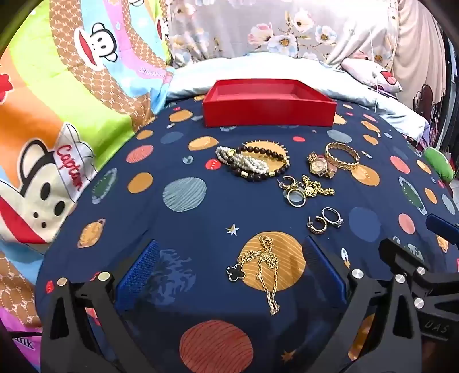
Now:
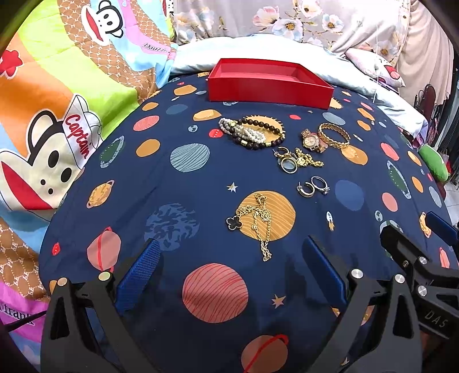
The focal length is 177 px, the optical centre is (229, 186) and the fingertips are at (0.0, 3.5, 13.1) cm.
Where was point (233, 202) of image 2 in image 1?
[233, 248]
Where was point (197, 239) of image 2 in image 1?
[194, 291]
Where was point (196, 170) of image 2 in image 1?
[191, 209]
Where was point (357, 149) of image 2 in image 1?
[368, 168]
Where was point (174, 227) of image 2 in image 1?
[168, 278]
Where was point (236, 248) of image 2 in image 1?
[239, 300]
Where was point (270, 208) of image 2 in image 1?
[277, 252]
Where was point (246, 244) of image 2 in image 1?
[250, 296]
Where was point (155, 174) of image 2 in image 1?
[147, 213]
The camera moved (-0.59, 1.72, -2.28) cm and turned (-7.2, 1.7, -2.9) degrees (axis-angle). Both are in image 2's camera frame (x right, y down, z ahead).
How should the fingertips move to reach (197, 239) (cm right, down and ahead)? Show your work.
Match in image 1: (194, 291)
Lens distortion: too large to triangulate
Estimated depth: about 14.2 cm
Right of the camera: about -2.7 cm
Down from the camera: about 4.4 cm
From the fingertips = (right, down, depth) - fingertips = (-2.7, 4.4, 14.2) - (0.0, 3.5, 13.1) = (-2.7, 0.9, 1.1) cm
Would the fingertips close on that exact spot? maybe
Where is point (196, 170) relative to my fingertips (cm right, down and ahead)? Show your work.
Match in image 1: (191, 209)
Lens distortion: small
Without the rotation = (191, 209) rotated by (7.2, -1.7, 2.9) degrees = (185, 185)
Disparity in y = 185 - 170 = 15 px
Pixels from centre = 185 - 186 = -1 px
Depth = (focal length * move down - pixels from centre * move ahead) / disparity = (177 * 1.72 - (-1) * (-2.28)) / 15 = (304.44 - 2.28) / 15 = 302.16 / 15 = 20.1 cm
Right of the camera: about -3.9 cm
Down from the camera: about -1.9 cm
From the fingertips = (right, down, depth) - fingertips = (-3.9, -1.9, 20.1) - (0.0, 3.5, 13.1) = (-3.9, -5.4, 7.0) cm
Would the fingertips close on that exact spot? no
